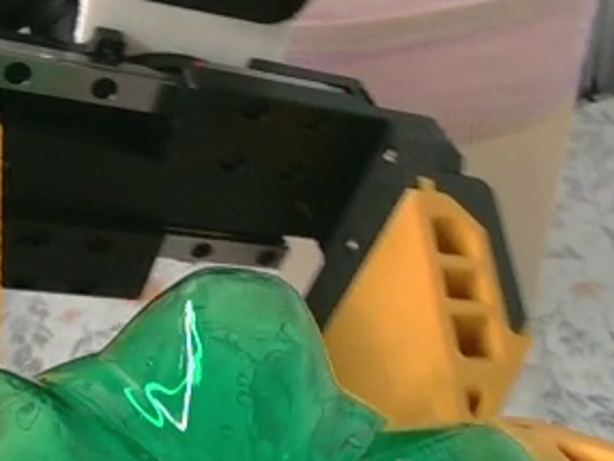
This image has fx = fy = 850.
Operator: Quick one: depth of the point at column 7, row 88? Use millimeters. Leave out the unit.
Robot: 178
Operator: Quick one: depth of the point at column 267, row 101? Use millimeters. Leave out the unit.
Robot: 195
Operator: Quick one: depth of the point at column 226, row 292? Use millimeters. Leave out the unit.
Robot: 81
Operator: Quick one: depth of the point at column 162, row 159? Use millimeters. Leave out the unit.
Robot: 199
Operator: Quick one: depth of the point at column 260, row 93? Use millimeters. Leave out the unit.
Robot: 194
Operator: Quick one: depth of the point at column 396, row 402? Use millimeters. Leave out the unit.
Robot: 192
